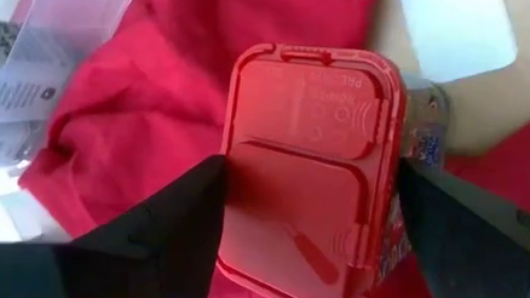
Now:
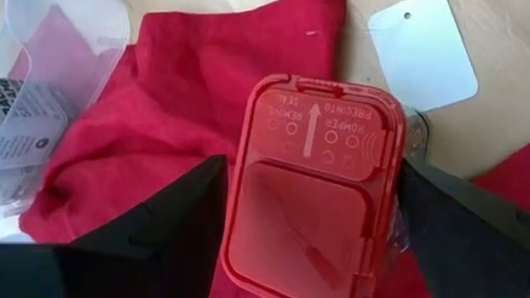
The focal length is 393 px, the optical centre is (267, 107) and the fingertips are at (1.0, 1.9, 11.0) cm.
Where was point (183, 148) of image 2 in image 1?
[195, 110]
